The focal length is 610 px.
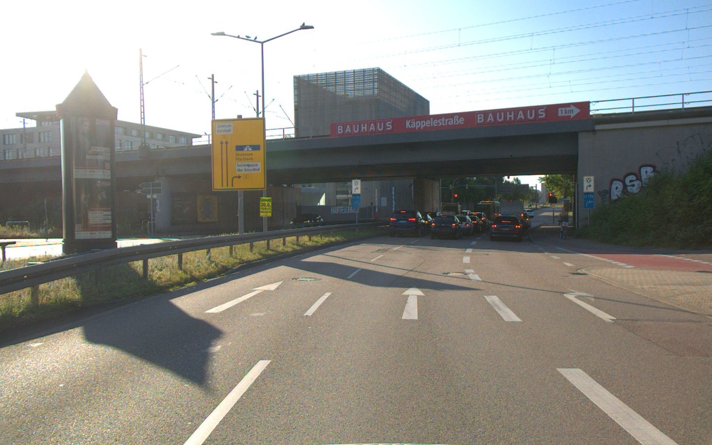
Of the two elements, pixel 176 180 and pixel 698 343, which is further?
pixel 176 180

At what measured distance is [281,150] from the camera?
161ft

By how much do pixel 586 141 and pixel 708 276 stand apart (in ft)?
75.0

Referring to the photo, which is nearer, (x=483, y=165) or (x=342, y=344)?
(x=342, y=344)

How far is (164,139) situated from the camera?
171 ft

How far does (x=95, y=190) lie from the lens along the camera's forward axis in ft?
59.0

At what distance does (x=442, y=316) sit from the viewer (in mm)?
9645

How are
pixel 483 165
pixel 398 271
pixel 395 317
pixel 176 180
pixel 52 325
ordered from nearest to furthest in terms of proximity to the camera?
pixel 52 325 < pixel 395 317 < pixel 398 271 < pixel 483 165 < pixel 176 180

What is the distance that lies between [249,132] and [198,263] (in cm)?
1097

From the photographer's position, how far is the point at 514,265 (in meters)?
19.3

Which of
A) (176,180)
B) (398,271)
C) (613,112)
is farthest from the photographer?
(176,180)

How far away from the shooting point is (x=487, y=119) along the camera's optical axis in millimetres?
39242

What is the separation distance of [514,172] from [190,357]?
5894cm

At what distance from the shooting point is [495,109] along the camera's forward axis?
1536 inches

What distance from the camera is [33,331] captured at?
25.6 feet

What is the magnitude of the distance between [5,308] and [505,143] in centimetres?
3628

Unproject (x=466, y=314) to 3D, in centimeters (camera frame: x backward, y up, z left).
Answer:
(-993, -144, -181)

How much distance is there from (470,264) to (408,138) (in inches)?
904

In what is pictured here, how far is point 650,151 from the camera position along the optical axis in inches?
1381

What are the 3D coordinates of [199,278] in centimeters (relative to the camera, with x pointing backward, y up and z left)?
(-1439, -126, 369)

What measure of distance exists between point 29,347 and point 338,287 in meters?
7.20

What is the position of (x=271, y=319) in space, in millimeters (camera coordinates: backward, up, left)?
(-9004, -1372, 1244)
